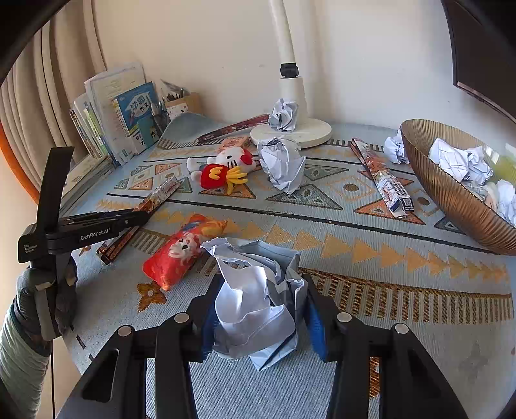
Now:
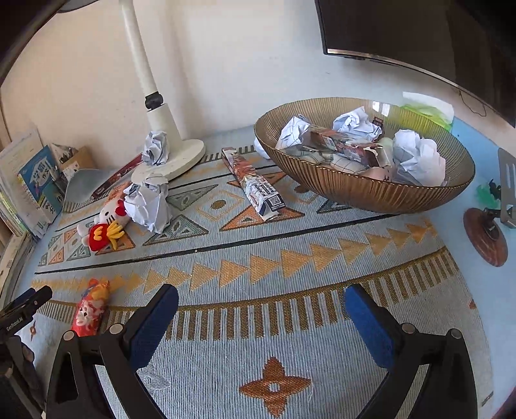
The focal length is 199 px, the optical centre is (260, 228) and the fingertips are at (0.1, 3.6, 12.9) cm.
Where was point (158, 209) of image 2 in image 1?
[299, 170]
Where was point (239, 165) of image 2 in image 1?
[372, 158]
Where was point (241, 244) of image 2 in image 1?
[373, 230]
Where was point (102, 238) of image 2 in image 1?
[220, 178]
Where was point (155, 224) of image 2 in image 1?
[291, 183]
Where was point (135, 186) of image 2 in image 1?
[275, 140]
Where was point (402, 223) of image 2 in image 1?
[490, 261]
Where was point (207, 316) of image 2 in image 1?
[336, 285]
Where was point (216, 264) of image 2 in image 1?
[349, 240]
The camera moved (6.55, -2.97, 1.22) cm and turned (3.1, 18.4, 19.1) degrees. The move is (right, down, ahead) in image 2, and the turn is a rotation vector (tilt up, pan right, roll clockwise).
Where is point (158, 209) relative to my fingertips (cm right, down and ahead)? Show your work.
Match in image 1: (299, 170)
Lens distortion: too large to triangulate
Depth by eye ≈ 19.5 cm
Right of the camera ≈ -11.0 cm
Down from the camera ≈ -2.1 cm
Offset = (right, down, depth) - fingertips = (-11.0, -2.1, 19.5) - (0.1, 3.6, 12.9) = (-11.1, -5.7, 6.6) cm
Would the fingertips close on that exact spot? no
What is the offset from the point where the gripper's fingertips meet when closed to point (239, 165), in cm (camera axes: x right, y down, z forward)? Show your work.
Match in image 1: (372, 158)
Lens distortion: too large to triangulate
Depth by eye ≈ 25.2 cm
Right of the camera ≈ -2.8 cm
Down from the camera ≈ -8.4 cm
Offset = (right, down, depth) - fingertips = (-2.8, -8.4, 25.2) - (0.1, 3.6, 12.9) = (-2.9, -12.0, 12.3) cm
Would the fingertips close on that exact spot? no
